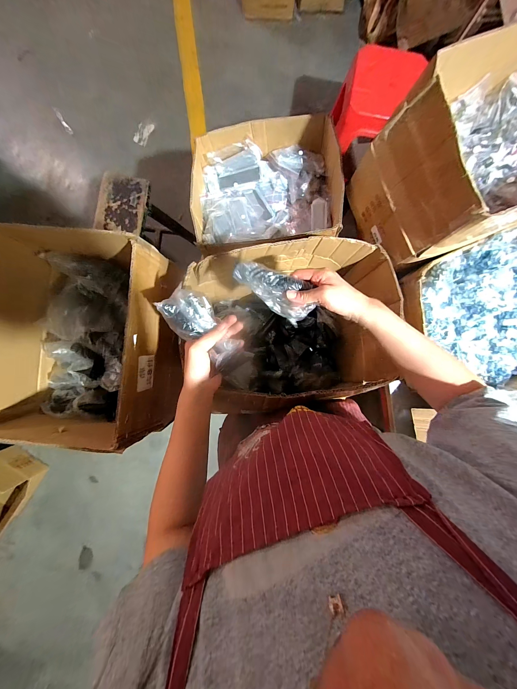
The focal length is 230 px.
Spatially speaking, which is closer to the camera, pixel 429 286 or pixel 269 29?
pixel 429 286

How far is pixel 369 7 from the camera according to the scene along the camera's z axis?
49.59 inches

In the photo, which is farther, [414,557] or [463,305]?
[463,305]

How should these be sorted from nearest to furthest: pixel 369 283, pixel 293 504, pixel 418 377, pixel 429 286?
pixel 293 504, pixel 418 377, pixel 429 286, pixel 369 283

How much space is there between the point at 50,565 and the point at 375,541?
6.120 feet

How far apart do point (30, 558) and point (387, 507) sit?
6.181 feet

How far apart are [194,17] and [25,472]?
2485 millimetres

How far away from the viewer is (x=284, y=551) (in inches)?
7.87

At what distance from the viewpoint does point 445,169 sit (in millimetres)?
355

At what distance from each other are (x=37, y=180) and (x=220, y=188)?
1.386m

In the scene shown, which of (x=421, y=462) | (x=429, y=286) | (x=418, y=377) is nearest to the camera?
(x=421, y=462)

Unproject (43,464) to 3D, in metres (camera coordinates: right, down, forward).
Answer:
(-1.136, 0.632, 1.232)

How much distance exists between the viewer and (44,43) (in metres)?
1.299

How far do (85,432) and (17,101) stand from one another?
196.9cm

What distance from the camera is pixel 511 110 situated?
42.8cm

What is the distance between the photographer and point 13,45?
1252 mm

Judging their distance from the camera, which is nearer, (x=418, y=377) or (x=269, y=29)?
(x=418, y=377)

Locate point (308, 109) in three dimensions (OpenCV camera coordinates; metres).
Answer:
(0.269, -1.269, 1.259)

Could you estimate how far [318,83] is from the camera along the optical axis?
1177 millimetres

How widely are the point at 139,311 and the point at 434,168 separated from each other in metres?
0.545

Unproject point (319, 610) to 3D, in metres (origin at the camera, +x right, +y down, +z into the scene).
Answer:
(0.043, 0.186, 0.163)

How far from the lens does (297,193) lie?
65.6cm

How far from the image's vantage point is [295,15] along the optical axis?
132.9 cm
